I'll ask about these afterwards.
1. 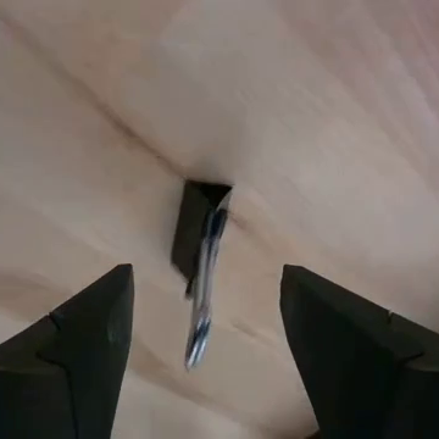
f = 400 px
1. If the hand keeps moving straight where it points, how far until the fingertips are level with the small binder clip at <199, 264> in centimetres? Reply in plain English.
About 2.5 cm along the axis.
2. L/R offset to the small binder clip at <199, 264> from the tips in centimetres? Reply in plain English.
Around 0.3 cm to the left.
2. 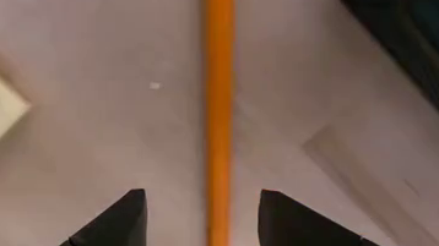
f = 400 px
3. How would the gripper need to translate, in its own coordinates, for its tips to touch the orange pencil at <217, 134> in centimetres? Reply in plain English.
0.4 cm to the right, 1.3 cm up and 2.4 cm forward in the gripper frame.
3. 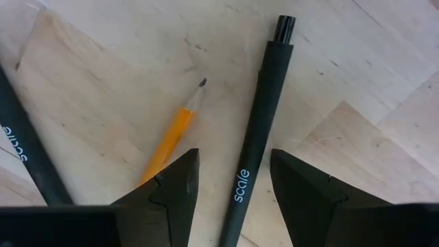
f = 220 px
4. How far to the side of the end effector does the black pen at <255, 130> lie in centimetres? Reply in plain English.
Best guess: 0.6 cm to the right.
